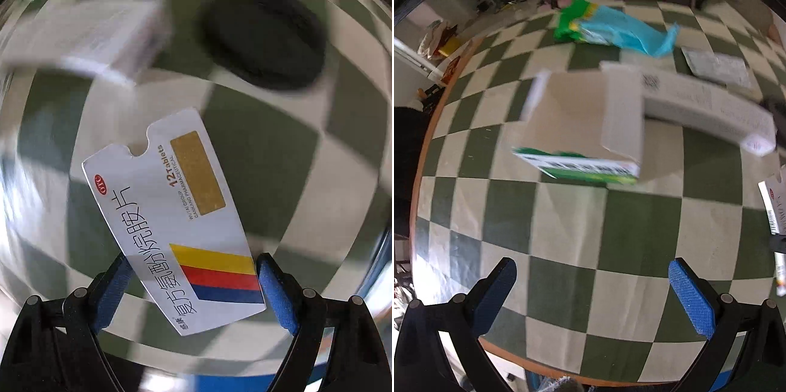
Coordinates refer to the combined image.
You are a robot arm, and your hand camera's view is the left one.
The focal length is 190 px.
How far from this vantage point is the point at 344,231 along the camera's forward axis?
0.347 ft

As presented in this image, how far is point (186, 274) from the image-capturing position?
0.10 metres

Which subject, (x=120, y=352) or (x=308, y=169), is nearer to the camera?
(x=308, y=169)

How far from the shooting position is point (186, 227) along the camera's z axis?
9.1 cm

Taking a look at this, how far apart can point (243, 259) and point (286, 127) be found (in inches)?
3.11

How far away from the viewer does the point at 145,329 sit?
136mm

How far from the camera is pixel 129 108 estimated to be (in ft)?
0.30

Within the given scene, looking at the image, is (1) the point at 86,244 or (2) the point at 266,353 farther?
(2) the point at 266,353

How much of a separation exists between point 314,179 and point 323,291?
10.5cm

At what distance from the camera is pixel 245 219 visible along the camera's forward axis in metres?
0.11

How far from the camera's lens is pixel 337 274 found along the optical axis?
0.383ft

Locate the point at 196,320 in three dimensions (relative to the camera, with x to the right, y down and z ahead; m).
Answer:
(0.000, 0.086, 0.108)

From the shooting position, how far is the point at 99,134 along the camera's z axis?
9.5 cm

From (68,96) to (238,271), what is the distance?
0.15 meters

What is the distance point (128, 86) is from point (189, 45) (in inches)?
1.64

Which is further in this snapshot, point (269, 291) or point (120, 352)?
point (120, 352)

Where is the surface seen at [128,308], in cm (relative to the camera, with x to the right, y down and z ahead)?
(-5.7, 9.4, 12.9)
